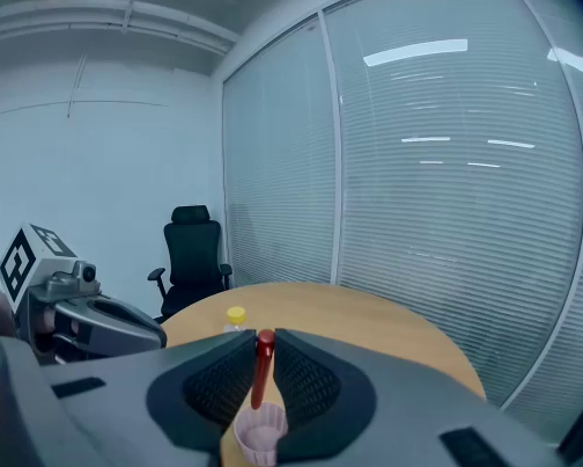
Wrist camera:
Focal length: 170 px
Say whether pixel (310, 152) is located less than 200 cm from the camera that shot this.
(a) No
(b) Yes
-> (b) Yes
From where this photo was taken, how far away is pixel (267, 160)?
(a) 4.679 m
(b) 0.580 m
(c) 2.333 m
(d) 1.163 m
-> (d) 1.163 m
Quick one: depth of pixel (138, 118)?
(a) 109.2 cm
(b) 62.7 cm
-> (a) 109.2 cm
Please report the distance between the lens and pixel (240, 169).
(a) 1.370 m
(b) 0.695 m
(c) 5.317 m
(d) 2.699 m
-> (a) 1.370 m
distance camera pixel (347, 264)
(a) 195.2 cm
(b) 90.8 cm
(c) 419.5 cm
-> (b) 90.8 cm
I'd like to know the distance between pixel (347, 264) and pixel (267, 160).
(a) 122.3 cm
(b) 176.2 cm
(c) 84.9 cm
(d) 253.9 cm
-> (c) 84.9 cm
